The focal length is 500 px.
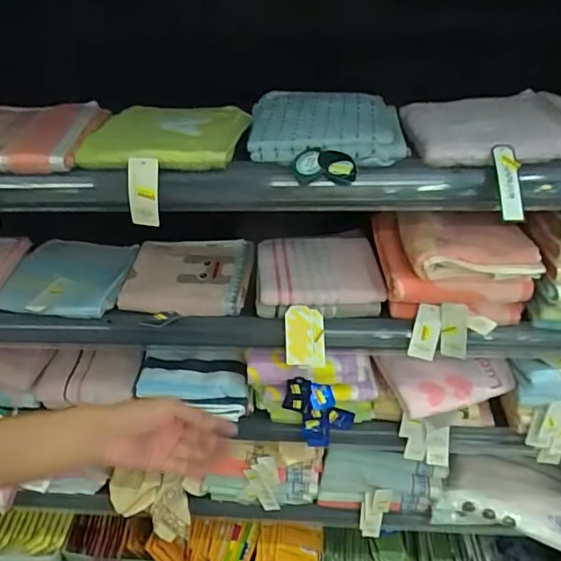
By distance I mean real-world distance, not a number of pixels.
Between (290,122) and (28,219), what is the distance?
0.508 meters

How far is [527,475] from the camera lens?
104.3cm

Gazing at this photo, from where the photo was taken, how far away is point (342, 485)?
3.426 ft

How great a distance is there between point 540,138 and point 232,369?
574mm

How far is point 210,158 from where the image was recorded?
0.559 meters

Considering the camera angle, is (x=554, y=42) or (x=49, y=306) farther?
(x=49, y=306)

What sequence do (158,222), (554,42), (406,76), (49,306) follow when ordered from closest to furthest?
(158,222)
(554,42)
(49,306)
(406,76)

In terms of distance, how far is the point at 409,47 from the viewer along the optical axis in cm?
74.0

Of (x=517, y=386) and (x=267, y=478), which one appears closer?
(x=517, y=386)

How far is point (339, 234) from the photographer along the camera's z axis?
83.6 cm

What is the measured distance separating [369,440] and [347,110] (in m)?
0.576

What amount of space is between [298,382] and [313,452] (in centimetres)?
27.5

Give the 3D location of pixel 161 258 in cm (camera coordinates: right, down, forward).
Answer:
(-20.4, -3.7, 84.5)

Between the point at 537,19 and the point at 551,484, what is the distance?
2.894 feet

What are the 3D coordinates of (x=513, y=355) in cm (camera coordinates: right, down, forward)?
(34.0, 11.1, 74.1)

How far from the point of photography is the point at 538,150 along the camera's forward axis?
575 mm

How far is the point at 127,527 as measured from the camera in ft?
3.945

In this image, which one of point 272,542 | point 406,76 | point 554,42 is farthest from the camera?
point 272,542

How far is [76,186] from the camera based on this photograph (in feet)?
1.921

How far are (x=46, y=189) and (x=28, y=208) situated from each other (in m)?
0.039

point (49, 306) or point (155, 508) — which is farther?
point (155, 508)

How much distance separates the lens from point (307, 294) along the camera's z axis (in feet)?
2.384

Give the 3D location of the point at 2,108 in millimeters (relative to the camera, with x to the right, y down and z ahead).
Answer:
(-400, -245, 709)
